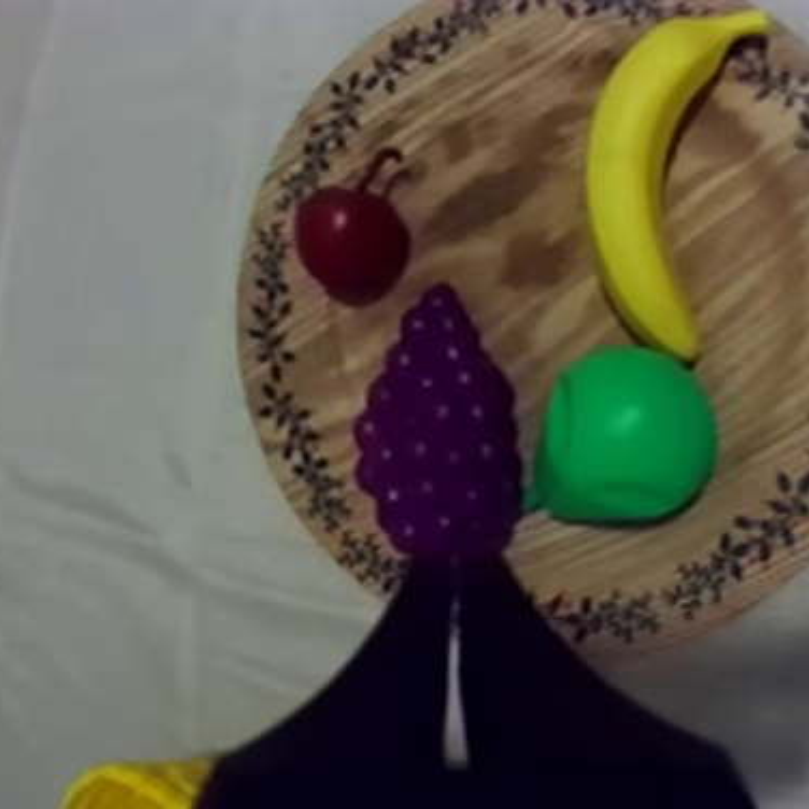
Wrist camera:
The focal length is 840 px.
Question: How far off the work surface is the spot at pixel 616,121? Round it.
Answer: About 4 centimetres.

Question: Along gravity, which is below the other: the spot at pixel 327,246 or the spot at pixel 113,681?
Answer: The spot at pixel 113,681.

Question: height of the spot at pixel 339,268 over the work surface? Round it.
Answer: About 4 centimetres.

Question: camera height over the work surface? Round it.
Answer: About 37 centimetres.

